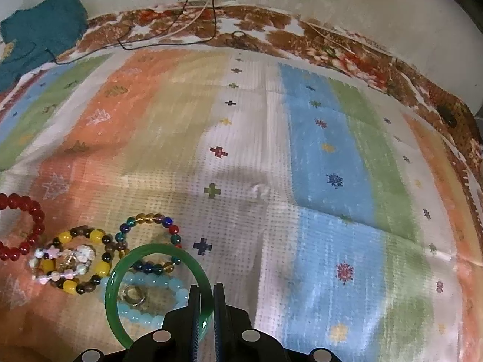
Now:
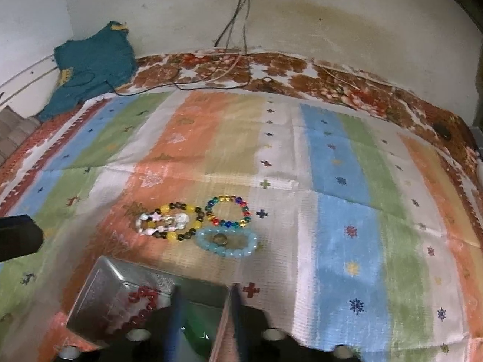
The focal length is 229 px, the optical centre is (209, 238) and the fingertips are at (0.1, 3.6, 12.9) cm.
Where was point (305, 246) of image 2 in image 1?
[270, 304]
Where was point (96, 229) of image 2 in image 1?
out of view
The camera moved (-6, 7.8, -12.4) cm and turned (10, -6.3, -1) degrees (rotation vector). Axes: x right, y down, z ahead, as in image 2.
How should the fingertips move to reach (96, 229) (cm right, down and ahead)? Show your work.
In image 1: out of view, so can't triangulate
Depth ≈ 31.3 cm
Right of the camera ≈ -17.0 cm
Down from the camera ≈ -1.3 cm
Offset = (right, down, depth) - fingertips = (-17.0, -1.3, 31.3) - (0.1, 3.6, 12.9) = (-17.1, -4.9, 18.4) cm
Between the fingers? no
